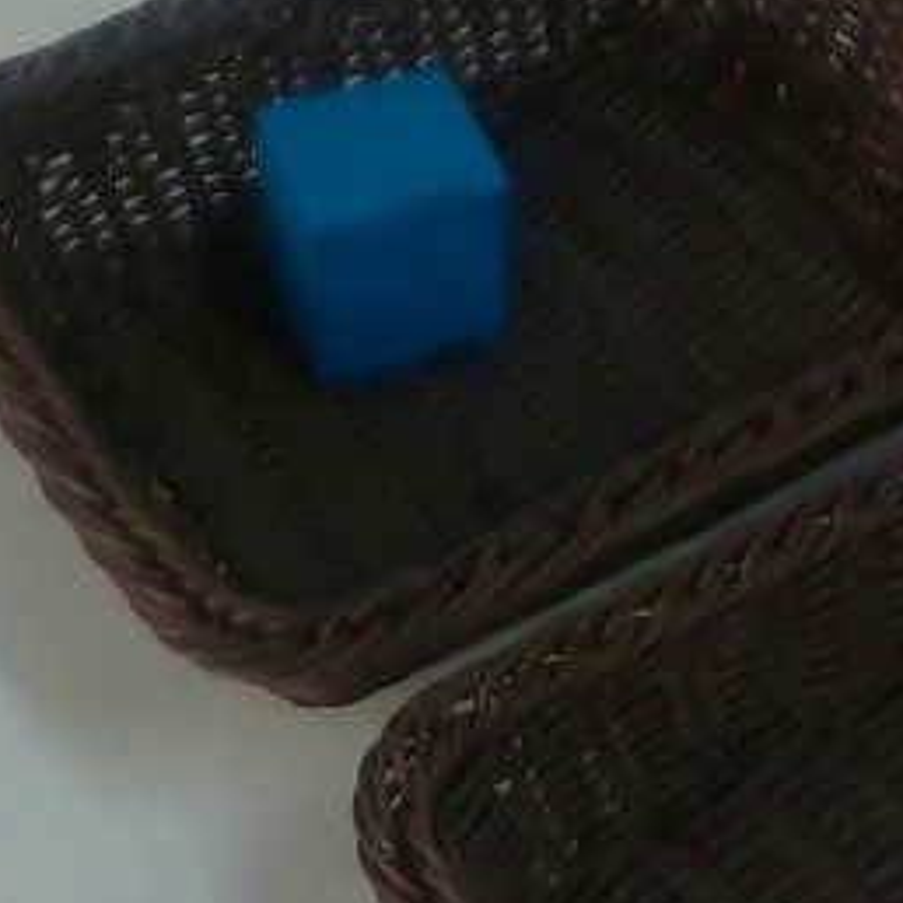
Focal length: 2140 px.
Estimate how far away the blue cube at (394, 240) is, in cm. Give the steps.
True size ≈ 6.7 cm
Edges: (364, 86), (418, 357)
Size in pixels = √((418 - 364)² + (357 - 86)²) = 276 px
Depth = focal length × true size / size in pixels = 2140 × 6.7 / 276 = 51.9 cm
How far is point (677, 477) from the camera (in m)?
0.459
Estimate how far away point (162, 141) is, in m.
0.550
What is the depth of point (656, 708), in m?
0.459
